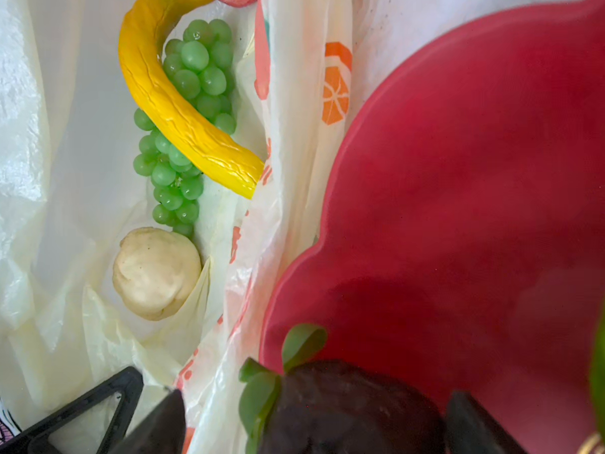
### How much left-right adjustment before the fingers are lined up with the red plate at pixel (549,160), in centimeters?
right: 6.4

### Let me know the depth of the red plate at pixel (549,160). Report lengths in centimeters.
9.1

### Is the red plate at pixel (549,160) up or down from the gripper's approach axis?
up

